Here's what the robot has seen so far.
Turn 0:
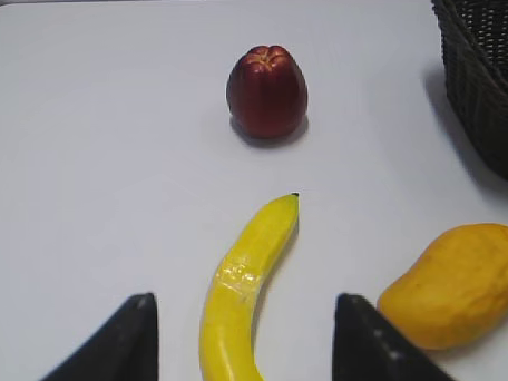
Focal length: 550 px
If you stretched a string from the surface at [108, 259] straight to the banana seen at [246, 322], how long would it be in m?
0.126 m.

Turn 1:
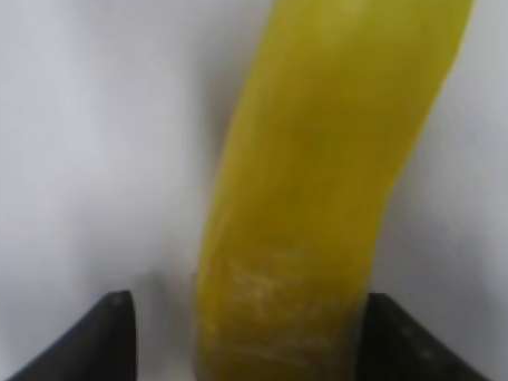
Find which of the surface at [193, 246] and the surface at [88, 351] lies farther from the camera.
The surface at [193, 246].

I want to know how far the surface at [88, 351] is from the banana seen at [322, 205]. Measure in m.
0.050 m.

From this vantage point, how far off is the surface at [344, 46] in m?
0.102 m.

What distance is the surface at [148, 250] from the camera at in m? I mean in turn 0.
0.417 m.

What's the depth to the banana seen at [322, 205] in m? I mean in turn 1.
0.108 m.

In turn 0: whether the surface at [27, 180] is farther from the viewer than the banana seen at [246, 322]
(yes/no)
Yes.

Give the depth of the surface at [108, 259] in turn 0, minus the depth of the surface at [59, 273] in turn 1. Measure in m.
0.276 m.

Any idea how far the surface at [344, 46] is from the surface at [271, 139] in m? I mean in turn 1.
0.022 m.

